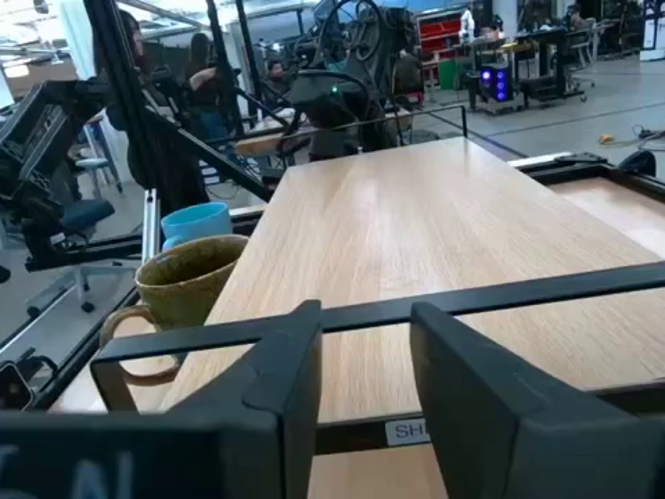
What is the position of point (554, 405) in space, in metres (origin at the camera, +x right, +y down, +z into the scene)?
(0.031, 0.022, 0.063)

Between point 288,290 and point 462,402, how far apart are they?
146mm

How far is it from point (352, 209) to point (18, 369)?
34.8cm

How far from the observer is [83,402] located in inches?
16.04

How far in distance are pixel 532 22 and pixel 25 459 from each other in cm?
650.4

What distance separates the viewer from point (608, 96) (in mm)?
5240

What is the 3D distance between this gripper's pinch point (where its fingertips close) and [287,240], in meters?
0.177

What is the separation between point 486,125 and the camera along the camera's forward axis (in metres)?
5.136

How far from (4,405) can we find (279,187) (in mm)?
299

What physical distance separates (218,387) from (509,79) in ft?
20.556

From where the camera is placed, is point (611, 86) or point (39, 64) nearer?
point (39, 64)

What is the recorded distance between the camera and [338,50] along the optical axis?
0.710m

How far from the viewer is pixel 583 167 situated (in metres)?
0.744

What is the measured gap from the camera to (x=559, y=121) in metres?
4.732

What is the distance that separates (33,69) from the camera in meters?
4.091

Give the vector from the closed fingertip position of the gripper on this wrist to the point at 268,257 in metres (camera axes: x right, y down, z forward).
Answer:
(-0.046, -0.014, 0.150)

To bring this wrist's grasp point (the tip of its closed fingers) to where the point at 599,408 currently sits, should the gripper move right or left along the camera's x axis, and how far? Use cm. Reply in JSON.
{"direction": "right", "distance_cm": 2.8}

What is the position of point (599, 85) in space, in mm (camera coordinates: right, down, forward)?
(3367, -2072, 5700)

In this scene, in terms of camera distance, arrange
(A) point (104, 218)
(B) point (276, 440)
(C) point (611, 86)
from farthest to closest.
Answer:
(C) point (611, 86)
(A) point (104, 218)
(B) point (276, 440)

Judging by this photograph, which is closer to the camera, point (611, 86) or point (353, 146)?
point (353, 146)

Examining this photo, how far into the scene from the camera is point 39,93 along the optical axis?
0.795 metres

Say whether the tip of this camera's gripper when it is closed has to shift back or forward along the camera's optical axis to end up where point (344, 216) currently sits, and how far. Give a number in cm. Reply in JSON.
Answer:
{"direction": "forward", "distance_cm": 19.3}

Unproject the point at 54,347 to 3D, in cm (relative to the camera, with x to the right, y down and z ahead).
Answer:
(-32.4, 11.4, 52.0)

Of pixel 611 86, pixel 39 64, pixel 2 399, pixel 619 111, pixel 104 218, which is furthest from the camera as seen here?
pixel 611 86

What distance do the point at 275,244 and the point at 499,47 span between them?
6.057m

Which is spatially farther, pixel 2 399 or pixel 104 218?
pixel 104 218

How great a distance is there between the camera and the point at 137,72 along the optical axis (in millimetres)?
700
